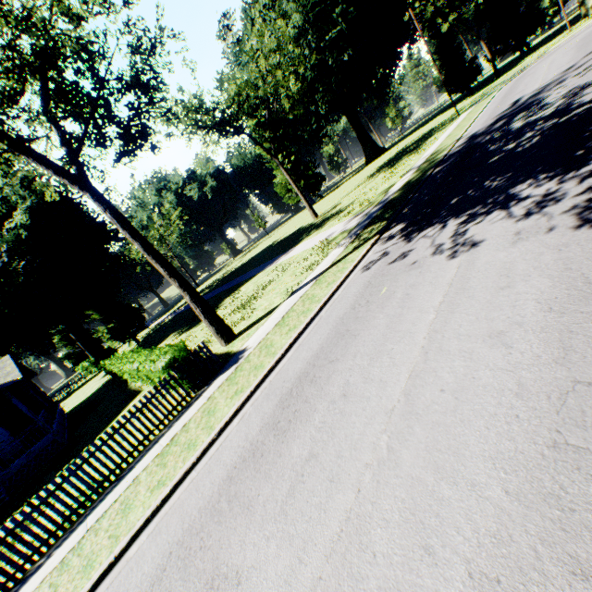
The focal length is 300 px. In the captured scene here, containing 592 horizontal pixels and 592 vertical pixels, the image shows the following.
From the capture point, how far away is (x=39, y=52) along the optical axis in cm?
1236

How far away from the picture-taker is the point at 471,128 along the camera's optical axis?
2228 cm

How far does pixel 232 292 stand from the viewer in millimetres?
27016

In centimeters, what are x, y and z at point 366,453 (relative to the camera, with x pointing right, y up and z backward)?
(101, -226, -424)

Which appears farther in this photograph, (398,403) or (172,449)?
(172,449)

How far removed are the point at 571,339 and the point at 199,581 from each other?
602 centimetres

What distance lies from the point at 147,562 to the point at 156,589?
2.51ft

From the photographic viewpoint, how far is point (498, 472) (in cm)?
308

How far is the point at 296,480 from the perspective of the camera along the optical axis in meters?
4.62

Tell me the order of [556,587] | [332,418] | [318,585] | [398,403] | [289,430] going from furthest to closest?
1. [289,430]
2. [332,418]
3. [398,403]
4. [318,585]
5. [556,587]

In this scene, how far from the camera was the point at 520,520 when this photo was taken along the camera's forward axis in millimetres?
2674

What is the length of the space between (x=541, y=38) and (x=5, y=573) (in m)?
101

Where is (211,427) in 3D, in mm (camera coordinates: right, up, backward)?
(-2165, -3371, -7570)

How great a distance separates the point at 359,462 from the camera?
421cm

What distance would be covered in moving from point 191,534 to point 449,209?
37.9 feet

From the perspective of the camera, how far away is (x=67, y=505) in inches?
314

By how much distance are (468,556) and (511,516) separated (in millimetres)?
540

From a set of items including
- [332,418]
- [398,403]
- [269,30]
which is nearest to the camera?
[398,403]

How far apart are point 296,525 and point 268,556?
1.61 ft

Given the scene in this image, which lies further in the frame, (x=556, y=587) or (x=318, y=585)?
(x=318, y=585)

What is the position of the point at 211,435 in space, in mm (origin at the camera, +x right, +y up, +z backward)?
(-2073, -3410, -7250)

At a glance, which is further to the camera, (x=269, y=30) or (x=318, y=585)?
(x=269, y=30)

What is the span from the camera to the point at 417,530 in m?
3.09
